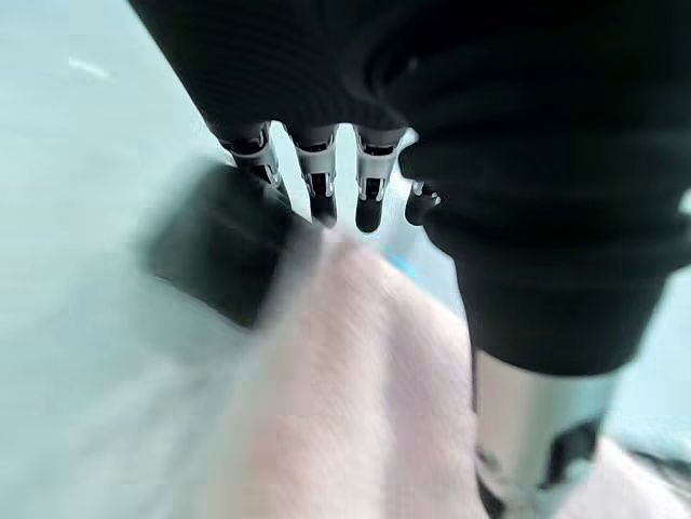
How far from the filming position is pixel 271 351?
16.4 cm

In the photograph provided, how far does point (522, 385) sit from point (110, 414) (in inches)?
6.29

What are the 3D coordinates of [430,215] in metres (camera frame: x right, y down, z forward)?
(0.017, -0.014, 0.072)

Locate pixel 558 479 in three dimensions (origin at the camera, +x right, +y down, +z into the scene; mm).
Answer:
(51, 49, 83)

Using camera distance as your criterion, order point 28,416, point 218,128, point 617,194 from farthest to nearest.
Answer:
point 28,416
point 218,128
point 617,194

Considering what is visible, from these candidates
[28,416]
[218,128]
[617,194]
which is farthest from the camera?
[28,416]

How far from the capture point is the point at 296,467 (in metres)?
0.15

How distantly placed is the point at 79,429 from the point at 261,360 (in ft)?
0.25

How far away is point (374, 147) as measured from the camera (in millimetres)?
126

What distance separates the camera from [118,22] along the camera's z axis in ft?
0.56

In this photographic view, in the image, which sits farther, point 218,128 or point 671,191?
point 218,128

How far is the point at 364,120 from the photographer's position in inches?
3.26

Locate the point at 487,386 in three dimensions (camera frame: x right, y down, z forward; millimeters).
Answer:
(32, 26, 81)

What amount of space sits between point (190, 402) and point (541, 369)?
0.487 ft

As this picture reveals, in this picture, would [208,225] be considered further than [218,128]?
Yes

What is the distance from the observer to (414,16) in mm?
50

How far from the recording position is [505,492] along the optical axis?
94mm

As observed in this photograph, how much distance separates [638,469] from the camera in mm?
178

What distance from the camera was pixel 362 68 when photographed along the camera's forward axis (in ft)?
0.20

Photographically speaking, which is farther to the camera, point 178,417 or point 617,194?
point 178,417

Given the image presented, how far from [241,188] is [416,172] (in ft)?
0.31

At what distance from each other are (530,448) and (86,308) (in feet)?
0.57

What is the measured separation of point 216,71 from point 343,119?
0.095 feet
